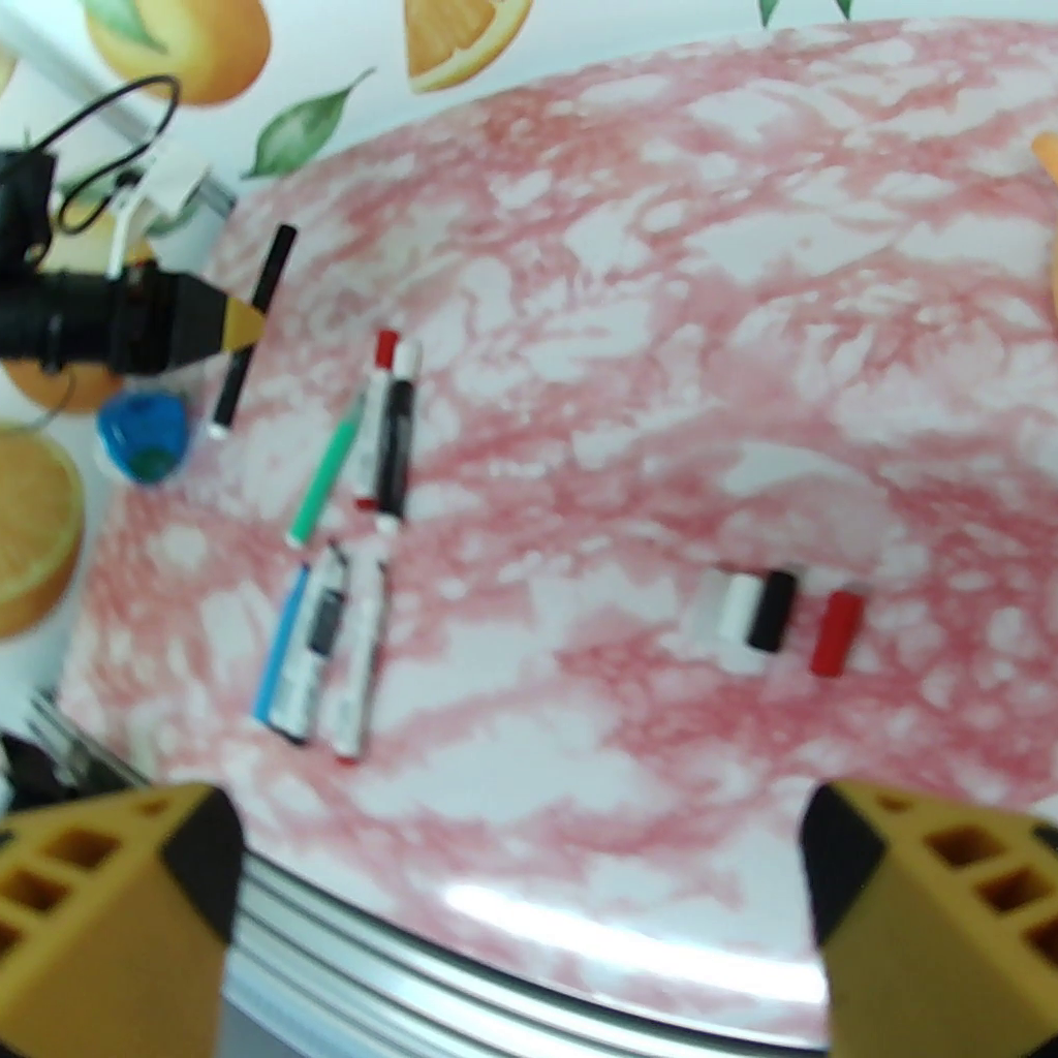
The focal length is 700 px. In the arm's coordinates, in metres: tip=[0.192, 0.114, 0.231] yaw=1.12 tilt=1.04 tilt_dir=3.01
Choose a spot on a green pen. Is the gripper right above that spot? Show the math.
Green pen: pixel (321, 487)
Spot straight below the gripper: (777, 813)
Error right in the picture ≈ -0.282 m
Error up in the picture ≈ 0.232 m
Picture right, in the arm's axes = (cos(yaw), sin(yaw)) = (cos(1.12), sin(1.12)) = (0.436, 0.900)
Picture up, in the arm's axes = (-sin(yaw), cos(yaw)) = (-0.900, 0.436)
Move = error right × picture right + error up × picture up = -0.282 × (0.436, 0.900) + 0.232 × (-0.900, 0.436) = (-0.332, -0.153) m
New position = tip + move = (0.192, 0.114) + (-0.332, -0.153) = (-0.140, -0.039) m
Distance to move = √((-0.332)² + (-0.153)²) = 0.366 m
Lined up (within 0.02 m)? 0.366 ≥ 0.02, so no
